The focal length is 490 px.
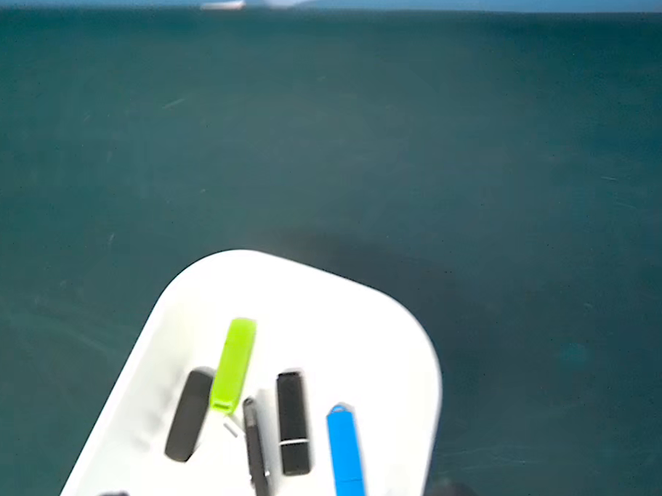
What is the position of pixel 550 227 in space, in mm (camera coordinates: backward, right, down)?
(-385, 158, -14)

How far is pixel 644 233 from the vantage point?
0.383 m

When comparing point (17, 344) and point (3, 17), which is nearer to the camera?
point (17, 344)

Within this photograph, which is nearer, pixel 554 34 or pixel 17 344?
pixel 17 344

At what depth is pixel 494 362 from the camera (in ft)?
1.104

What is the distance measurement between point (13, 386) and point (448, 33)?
46.9cm

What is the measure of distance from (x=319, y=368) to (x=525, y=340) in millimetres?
137

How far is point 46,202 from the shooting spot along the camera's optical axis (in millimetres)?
395

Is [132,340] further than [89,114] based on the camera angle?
No

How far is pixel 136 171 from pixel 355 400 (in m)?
0.259

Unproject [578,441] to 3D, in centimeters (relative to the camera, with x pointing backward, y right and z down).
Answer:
(-31.4, 14.5, 10.8)

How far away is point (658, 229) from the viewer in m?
0.385

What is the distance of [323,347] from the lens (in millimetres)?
335

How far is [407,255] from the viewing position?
14.68 inches

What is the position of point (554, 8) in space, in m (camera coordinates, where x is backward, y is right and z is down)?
(-0.505, 0.210, -0.214)

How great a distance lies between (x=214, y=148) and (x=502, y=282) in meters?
0.252

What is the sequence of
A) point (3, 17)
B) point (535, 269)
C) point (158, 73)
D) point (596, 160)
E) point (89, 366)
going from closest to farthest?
point (89, 366)
point (535, 269)
point (596, 160)
point (158, 73)
point (3, 17)

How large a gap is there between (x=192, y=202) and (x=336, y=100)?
157 mm

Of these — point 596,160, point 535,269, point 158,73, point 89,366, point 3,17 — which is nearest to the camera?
point 89,366

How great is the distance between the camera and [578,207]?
394 mm

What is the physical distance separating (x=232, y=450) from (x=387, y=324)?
4.88 inches

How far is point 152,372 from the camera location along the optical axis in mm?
273

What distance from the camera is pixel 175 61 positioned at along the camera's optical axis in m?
0.476
